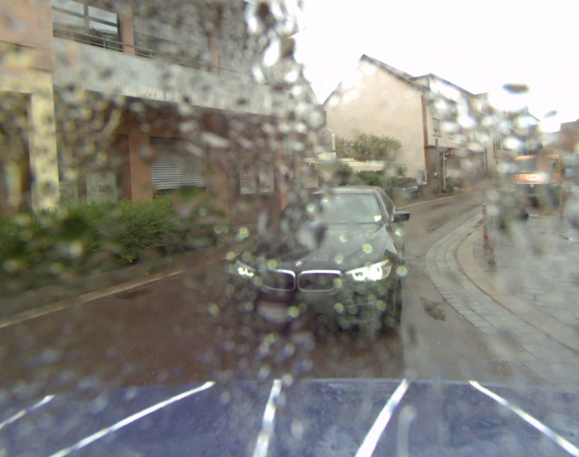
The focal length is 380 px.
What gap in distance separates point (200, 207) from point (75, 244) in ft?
9.28

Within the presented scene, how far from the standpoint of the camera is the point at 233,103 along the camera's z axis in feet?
35.9

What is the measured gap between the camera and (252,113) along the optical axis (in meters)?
11.6

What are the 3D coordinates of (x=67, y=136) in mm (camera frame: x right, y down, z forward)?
(-5427, -2251, 8949)

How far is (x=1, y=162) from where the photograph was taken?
316 inches

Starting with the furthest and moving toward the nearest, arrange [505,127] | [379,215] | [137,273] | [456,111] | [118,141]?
[505,127]
[456,111]
[118,141]
[137,273]
[379,215]

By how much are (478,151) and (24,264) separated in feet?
127

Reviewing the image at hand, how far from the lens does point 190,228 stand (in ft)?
25.7

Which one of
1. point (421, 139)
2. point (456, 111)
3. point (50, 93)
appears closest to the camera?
point (50, 93)

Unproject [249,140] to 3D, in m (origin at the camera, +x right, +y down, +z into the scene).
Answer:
(-1.49, -3.24, 13.59)

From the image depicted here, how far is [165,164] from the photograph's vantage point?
11247mm

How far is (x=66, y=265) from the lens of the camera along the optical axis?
5.70 metres

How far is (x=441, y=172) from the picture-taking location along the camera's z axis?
27233 millimetres

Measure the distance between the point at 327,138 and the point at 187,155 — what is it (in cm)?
779

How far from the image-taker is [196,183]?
478 inches

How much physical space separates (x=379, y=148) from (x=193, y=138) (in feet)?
57.7

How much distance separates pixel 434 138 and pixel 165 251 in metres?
24.8

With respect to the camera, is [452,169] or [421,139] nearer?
[421,139]

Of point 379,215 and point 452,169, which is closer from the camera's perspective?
point 379,215

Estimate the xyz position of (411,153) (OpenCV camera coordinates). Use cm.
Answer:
(887, -558, 2778)

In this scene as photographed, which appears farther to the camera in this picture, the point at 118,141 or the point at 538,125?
the point at 538,125

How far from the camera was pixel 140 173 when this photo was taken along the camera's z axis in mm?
10481

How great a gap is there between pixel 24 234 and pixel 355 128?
27.9 metres
